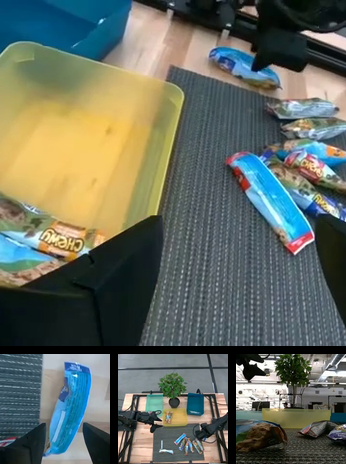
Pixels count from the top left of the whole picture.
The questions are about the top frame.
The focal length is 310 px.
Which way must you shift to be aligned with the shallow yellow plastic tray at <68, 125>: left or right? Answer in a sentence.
I'd say left.
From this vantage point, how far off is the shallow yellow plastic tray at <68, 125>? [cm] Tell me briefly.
Estimated at 36.1 cm.
